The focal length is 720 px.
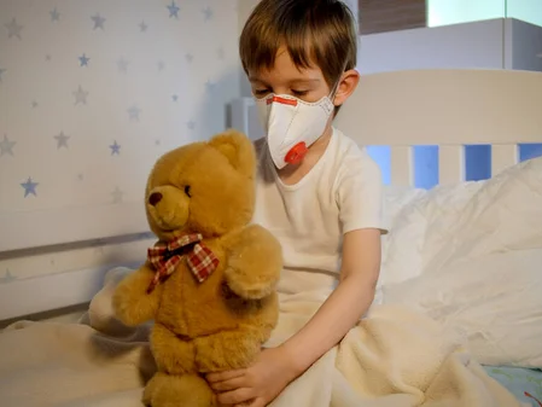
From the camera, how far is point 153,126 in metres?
1.69

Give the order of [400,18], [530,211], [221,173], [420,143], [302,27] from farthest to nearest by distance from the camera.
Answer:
[400,18] > [420,143] > [530,211] > [302,27] > [221,173]

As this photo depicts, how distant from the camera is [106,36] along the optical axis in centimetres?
156

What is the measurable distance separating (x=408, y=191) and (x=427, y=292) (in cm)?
32

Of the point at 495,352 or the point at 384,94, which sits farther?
the point at 384,94

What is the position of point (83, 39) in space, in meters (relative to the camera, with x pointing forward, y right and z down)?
(1.51, -0.39, -0.34)

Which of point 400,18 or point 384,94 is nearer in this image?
point 384,94

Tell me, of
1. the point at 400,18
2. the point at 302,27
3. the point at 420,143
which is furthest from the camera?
the point at 400,18

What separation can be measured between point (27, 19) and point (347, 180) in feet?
2.39

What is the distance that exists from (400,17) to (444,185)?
2.23 ft

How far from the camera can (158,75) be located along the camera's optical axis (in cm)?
169

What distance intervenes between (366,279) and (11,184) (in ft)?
2.43

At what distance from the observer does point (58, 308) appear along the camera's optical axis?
148 cm

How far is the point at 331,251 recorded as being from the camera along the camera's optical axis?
1.18 meters

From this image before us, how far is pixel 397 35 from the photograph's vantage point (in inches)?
75.1

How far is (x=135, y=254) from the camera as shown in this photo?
162cm

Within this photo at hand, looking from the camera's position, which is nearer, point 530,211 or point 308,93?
point 308,93

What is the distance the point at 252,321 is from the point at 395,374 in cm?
22

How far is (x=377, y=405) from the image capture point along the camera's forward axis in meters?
0.92

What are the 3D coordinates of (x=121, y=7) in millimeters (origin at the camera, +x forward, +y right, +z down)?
(1588, -330, -431)

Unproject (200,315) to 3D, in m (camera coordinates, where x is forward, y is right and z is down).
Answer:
(0.87, -0.08, 0.14)

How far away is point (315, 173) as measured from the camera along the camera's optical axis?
1178 millimetres

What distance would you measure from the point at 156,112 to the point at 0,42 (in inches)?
16.4
